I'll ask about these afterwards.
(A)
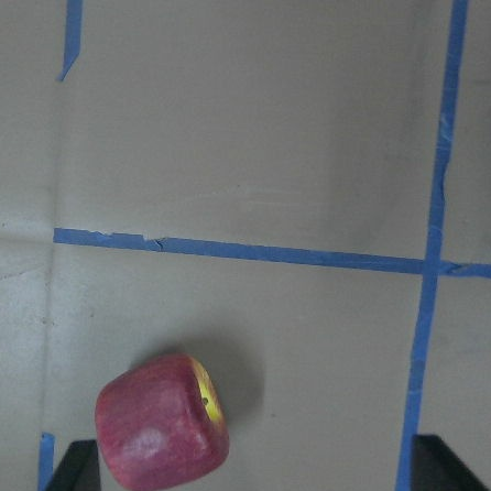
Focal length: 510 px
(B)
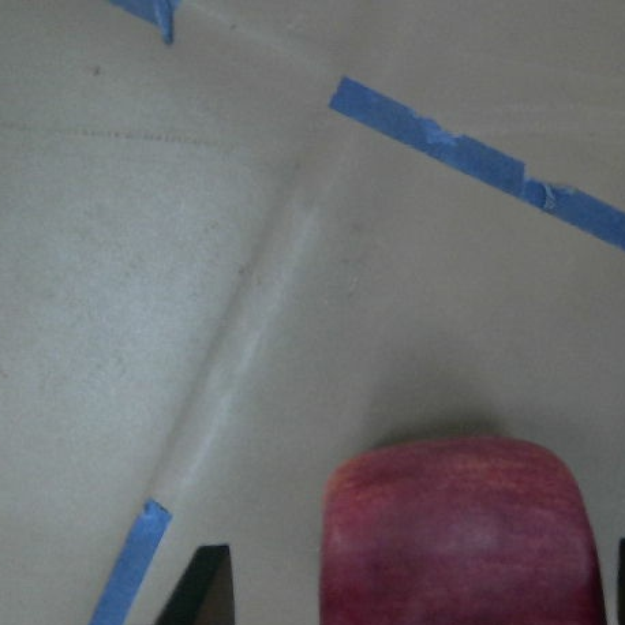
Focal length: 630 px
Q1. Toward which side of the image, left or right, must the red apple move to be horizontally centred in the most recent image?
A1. Left.

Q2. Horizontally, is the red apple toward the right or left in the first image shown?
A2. Left.

